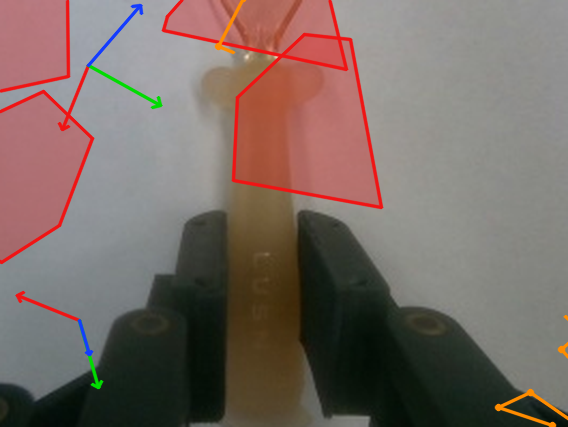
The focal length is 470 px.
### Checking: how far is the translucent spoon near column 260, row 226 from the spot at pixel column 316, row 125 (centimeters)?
4.2

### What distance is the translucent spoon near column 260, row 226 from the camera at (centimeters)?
8.5

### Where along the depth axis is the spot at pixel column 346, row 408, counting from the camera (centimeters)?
7.4

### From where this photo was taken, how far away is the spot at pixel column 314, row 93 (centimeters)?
11.6

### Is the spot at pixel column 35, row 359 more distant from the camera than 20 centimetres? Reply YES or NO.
NO.

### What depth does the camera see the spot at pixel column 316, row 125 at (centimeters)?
11.7

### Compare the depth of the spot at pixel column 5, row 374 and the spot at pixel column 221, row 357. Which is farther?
spot at pixel column 5, row 374

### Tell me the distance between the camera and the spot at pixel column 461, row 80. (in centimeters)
12.2

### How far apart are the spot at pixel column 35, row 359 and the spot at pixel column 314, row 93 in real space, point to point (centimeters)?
9.4

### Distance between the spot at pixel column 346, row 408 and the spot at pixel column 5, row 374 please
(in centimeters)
8.3

